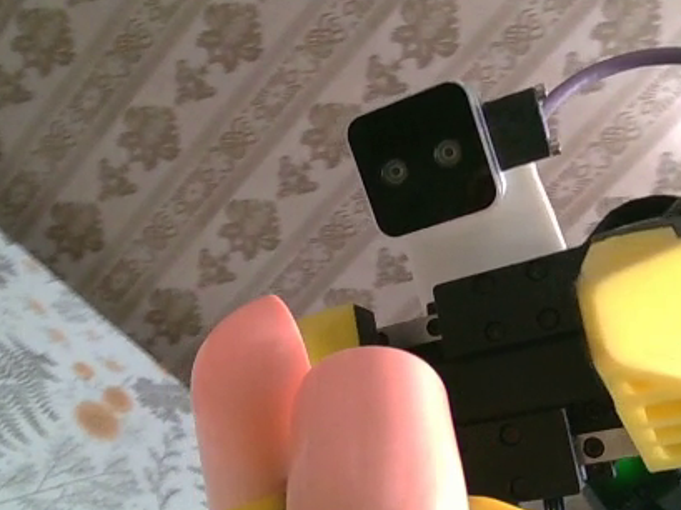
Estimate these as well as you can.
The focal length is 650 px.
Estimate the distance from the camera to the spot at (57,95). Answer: approximately 0.694 meters
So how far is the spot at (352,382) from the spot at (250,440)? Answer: approximately 0.024 meters
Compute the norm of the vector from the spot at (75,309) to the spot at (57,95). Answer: approximately 0.227 meters
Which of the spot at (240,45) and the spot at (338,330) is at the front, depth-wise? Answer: the spot at (338,330)
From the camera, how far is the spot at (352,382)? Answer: approximately 0.078 meters
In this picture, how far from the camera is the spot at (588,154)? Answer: approximately 0.660 meters
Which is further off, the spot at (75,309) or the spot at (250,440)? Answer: the spot at (75,309)
